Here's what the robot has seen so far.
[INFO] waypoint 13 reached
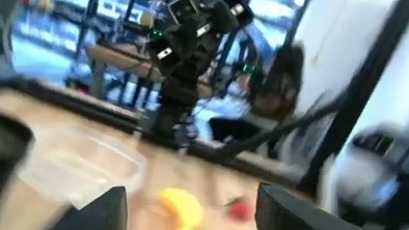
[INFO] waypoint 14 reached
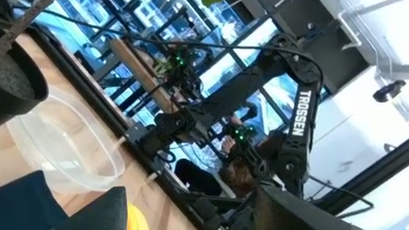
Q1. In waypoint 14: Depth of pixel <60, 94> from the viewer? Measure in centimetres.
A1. 63 cm

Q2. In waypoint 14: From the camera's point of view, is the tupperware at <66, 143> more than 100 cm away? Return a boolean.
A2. False

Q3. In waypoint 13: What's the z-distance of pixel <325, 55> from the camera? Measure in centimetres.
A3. 456 cm

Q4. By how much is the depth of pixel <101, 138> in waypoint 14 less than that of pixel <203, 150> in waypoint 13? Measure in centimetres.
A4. 23 cm

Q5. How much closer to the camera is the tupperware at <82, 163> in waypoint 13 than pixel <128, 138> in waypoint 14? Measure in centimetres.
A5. 22 cm

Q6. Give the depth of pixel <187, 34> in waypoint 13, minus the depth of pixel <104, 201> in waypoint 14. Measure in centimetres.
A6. 47 cm

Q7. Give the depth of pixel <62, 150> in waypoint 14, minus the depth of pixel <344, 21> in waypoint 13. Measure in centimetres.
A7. -402 cm

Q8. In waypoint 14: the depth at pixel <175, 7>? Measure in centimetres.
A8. 395 cm

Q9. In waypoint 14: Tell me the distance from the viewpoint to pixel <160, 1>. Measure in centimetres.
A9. 393 cm

